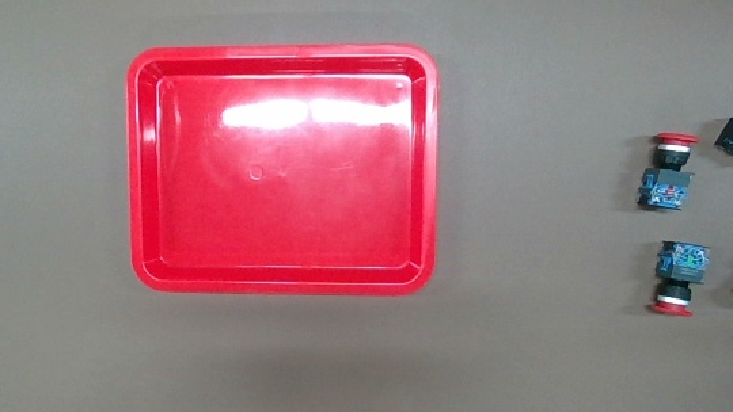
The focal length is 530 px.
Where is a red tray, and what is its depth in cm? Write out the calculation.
Position in the image: (280, 57)
Opposite edges: (128, 170), (436, 170)
Size in the image = 436 - 128 = 308 px
Physical size: about 33.1 cm
Distance = focal length * physical size / size in the image = 530 * 33.1 / 308 = 57.0 cm
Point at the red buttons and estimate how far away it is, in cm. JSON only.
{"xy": [667, 171], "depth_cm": 54.4}
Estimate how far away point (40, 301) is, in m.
0.625
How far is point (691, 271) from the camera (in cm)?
55.0
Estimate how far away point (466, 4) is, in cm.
56.1
